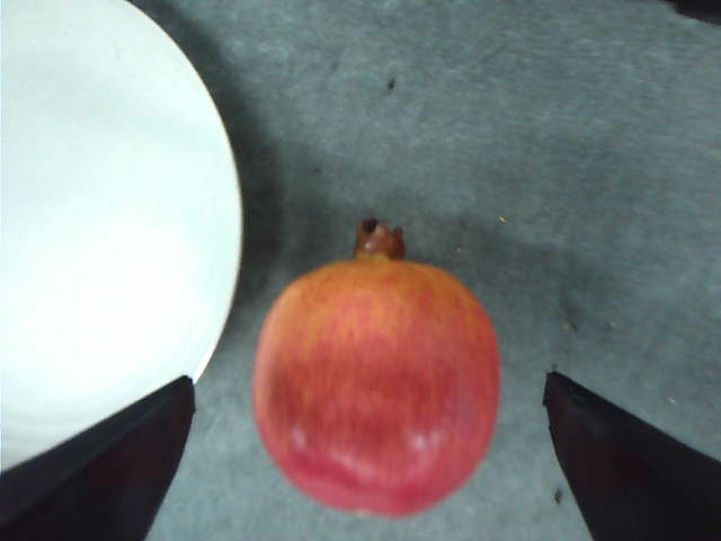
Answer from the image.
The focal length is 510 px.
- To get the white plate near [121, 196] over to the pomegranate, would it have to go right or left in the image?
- Right
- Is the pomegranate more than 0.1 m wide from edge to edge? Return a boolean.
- False
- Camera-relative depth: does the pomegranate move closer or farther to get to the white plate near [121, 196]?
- Farther
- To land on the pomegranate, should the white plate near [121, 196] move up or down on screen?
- Down
